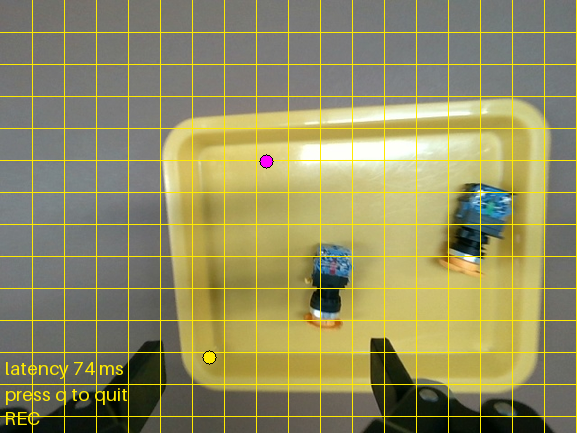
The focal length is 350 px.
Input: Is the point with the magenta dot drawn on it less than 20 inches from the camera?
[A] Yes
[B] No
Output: [A] Yes
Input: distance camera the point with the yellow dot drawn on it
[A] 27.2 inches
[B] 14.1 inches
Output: [B] 14.1 inches
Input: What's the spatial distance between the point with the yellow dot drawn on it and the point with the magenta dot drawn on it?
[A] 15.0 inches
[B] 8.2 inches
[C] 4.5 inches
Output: [B] 8.2 inches
